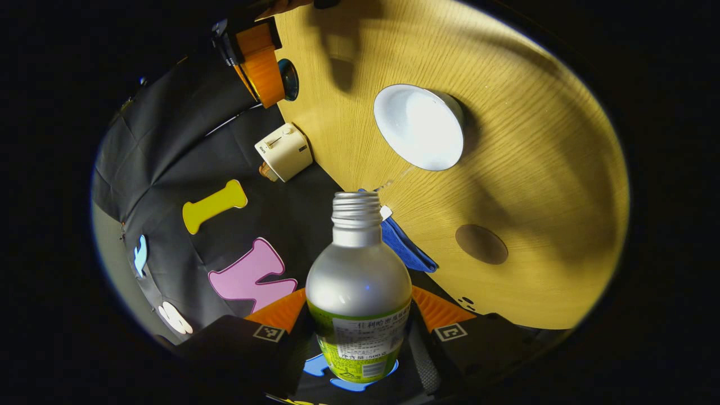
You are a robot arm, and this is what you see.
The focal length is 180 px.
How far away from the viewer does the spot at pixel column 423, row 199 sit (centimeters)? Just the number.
28.8
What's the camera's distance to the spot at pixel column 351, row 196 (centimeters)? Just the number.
9.6
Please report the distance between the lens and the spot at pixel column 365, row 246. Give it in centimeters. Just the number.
9.3
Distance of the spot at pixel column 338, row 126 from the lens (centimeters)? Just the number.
32.6
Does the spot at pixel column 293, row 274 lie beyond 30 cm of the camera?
Yes
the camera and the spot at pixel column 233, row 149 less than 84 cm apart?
Yes
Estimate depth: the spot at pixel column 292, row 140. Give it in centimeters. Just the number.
50.1
